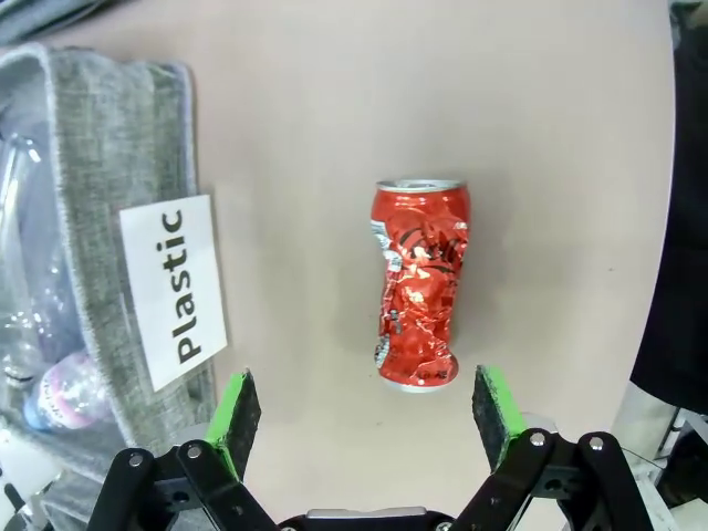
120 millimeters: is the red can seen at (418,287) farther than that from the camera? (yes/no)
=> yes
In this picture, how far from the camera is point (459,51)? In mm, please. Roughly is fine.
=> around 217 millimeters
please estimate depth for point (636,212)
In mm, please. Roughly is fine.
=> around 233 millimeters
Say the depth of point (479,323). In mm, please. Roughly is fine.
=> around 266 millimeters
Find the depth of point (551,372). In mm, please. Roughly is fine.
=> around 272 millimeters
